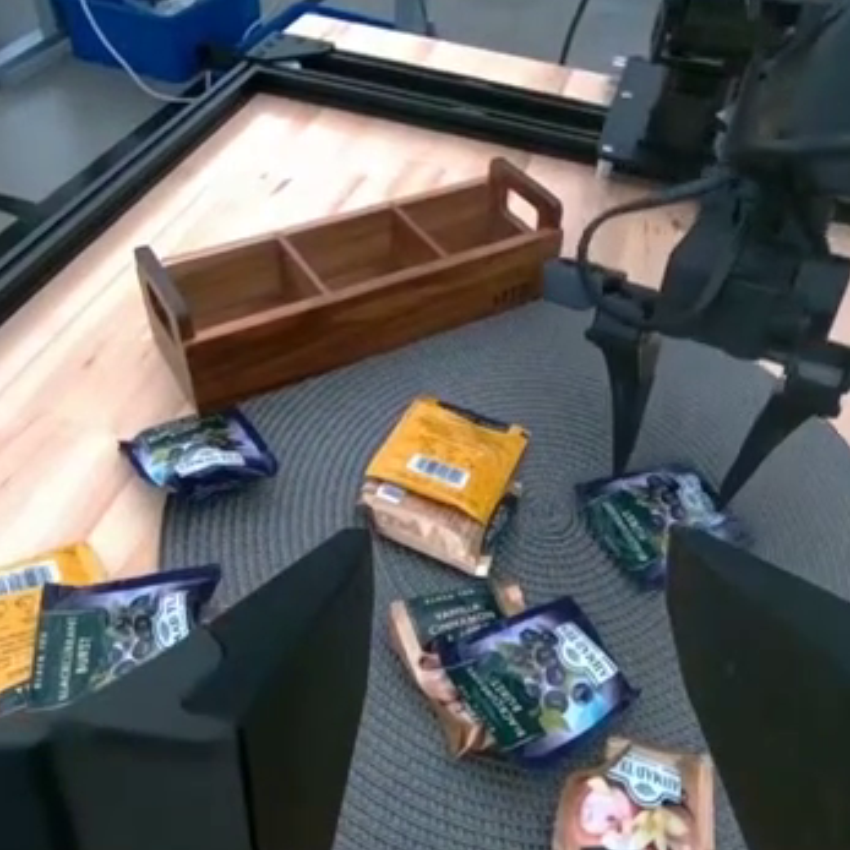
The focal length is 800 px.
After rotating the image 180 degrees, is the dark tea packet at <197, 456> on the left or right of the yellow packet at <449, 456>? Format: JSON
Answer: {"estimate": "right"}
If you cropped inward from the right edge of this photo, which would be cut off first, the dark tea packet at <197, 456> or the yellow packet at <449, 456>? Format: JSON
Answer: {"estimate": "the yellow packet"}
